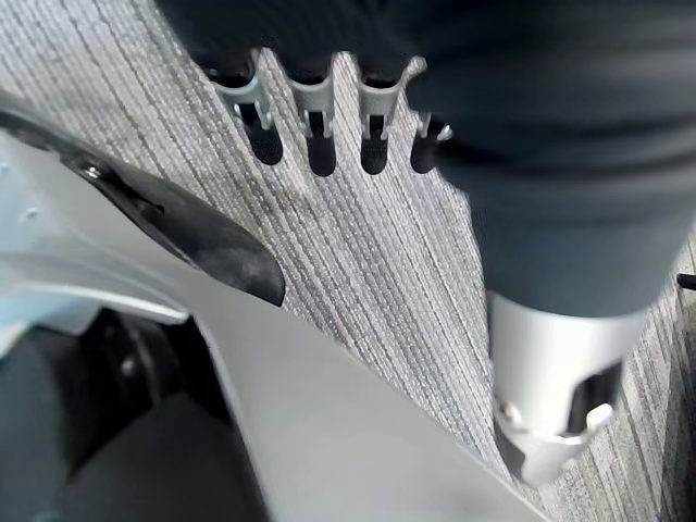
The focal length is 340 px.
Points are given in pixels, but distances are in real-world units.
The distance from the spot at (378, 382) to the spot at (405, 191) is 0.240 m.
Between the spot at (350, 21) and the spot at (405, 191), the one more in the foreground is the spot at (350, 21).
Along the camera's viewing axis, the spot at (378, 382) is 0.083 m out.
